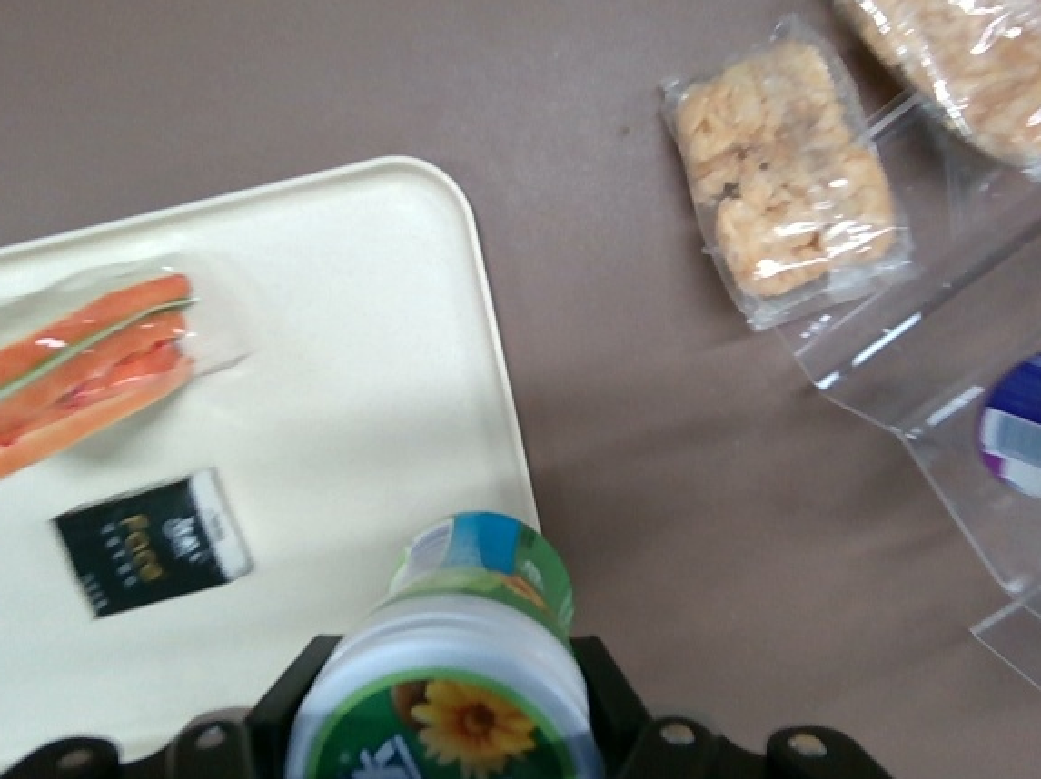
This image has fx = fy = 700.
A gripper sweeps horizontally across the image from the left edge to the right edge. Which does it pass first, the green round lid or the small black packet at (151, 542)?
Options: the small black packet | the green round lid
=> the small black packet
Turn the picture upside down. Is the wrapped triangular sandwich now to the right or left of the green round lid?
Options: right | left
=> right
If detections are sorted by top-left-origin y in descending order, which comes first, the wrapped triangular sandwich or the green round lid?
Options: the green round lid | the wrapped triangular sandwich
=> the green round lid
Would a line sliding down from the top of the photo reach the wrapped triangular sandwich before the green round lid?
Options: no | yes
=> yes
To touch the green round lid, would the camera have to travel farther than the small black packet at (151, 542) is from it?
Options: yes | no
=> no
